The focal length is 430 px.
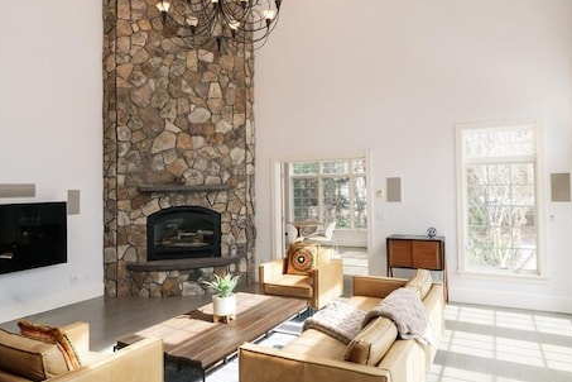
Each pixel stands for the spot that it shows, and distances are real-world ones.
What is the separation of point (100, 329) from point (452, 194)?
4.78m

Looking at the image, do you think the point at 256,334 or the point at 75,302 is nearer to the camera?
the point at 256,334

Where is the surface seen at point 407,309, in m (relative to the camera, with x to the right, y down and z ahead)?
(0.80, 0.78, 2.94)

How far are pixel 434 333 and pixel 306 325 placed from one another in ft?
3.43

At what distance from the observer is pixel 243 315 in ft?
13.5

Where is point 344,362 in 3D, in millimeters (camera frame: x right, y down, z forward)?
(312, 924, 2392)

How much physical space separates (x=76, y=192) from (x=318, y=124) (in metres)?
3.76

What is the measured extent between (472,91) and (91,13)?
5.60 meters

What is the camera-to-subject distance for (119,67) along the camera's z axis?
6378 mm

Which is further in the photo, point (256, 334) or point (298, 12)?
point (298, 12)

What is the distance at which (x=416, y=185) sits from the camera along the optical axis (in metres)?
6.22

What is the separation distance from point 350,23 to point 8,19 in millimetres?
4681

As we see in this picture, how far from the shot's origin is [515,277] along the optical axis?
225 inches

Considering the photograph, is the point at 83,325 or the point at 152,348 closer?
the point at 152,348

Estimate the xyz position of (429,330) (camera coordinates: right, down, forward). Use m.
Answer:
(1.00, 0.97, 3.10)

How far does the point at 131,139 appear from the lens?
6.45 meters

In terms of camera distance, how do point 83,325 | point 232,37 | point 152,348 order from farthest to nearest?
point 232,37 → point 83,325 → point 152,348

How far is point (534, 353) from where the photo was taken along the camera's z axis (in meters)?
4.21

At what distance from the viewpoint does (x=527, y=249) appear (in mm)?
5744

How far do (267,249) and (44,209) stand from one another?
344 centimetres

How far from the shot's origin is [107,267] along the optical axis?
6489mm

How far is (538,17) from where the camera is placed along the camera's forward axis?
5472 millimetres

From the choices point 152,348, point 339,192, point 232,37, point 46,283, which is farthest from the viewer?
point 339,192
